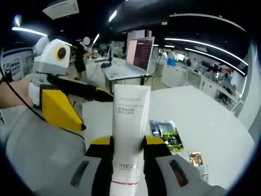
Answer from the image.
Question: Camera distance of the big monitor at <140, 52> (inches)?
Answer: 21.7

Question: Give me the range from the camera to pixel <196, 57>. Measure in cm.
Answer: 356.8

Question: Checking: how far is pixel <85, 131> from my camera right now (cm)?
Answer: 28.1

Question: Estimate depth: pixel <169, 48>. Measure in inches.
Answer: 171.6

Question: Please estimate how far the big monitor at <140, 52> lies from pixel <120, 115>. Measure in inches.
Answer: 22.5

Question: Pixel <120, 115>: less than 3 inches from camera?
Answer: no

